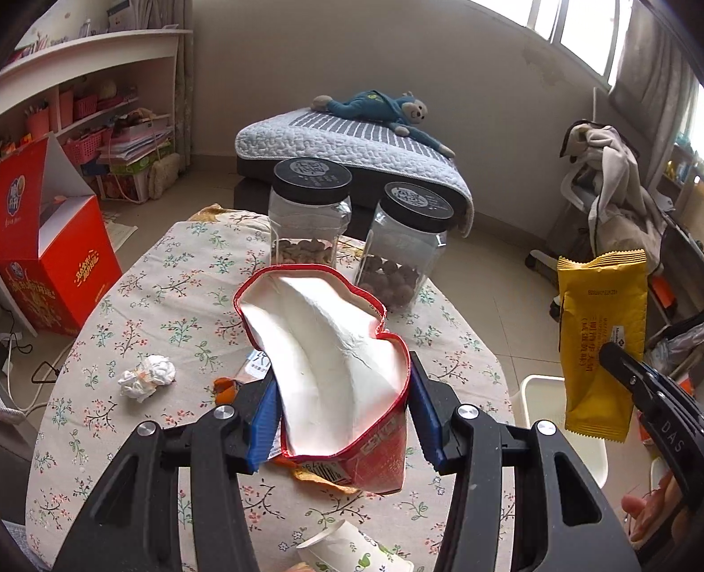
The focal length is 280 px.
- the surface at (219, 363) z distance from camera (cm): 28
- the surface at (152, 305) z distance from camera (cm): 31
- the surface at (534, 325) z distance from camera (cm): 86
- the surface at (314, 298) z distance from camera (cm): 12
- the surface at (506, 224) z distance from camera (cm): 123
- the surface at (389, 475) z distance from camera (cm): 10
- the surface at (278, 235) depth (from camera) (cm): 31
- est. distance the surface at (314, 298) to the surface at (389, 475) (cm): 9
